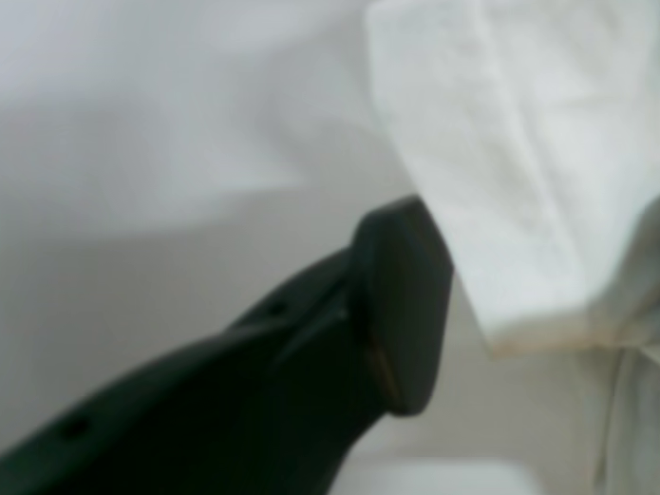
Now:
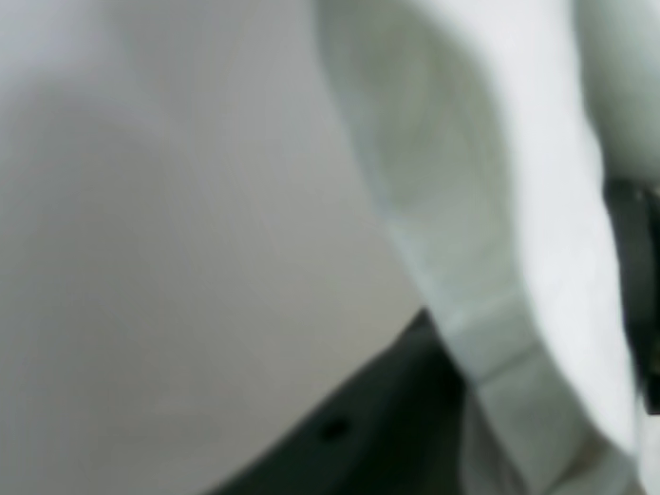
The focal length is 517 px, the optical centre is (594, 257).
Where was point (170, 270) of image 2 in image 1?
[283, 240]
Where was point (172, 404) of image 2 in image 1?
hidden
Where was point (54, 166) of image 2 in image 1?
[167, 131]
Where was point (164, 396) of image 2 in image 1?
hidden
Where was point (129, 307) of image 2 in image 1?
[253, 274]
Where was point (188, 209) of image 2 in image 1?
[291, 177]
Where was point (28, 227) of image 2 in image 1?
[157, 193]
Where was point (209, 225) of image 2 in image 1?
[312, 195]
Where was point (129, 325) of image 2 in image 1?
[255, 291]
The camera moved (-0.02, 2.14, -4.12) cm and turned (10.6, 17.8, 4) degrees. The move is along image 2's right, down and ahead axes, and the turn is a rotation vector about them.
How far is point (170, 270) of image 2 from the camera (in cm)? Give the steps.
Match in image 1: (283, 240)
Lens distortion: small
Without the rotation = (283, 240) rotated by (-10.6, -17.8, -4) degrees = (-3, 383)
Shift in x = -3 - 170 = -173 px
Pixels from centre = -3 - 594 = -597 px
Depth = (focal length * move right - pixels from centre * move ahead) / shift = (517 * (-0.02) - (-597) * (-4.12)) / (-173) = (-10.34 - 2459.64) / (-173) = -2469.98 / (-173) = 14.3 cm
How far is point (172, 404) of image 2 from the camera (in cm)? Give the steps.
Match in image 1: hidden, so can't triangulate
Depth ≈ 15.2 cm
